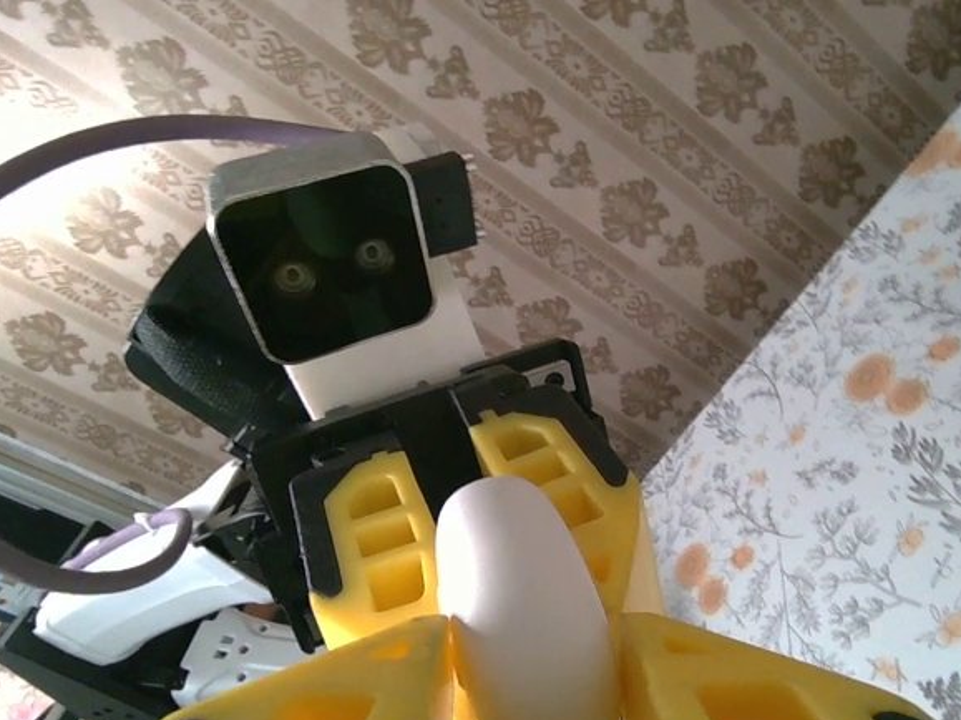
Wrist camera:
Find the gripper displacement, left-right and up-down in the camera view, that aligns it with the case near <521, 598>. (Unit: inches)

left: 0.1 inches, up: 0.5 inches

